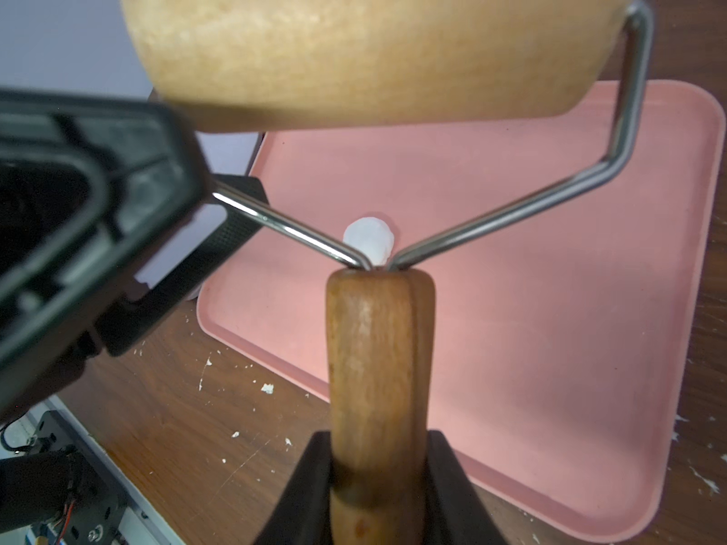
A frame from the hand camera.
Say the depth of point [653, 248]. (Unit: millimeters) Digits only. 200
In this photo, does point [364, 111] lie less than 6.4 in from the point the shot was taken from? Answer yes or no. yes
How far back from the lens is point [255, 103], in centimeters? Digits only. 6.5
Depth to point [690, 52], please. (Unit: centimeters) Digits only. 22.8
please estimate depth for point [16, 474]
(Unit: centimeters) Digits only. 30.8
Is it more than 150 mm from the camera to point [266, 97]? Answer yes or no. no
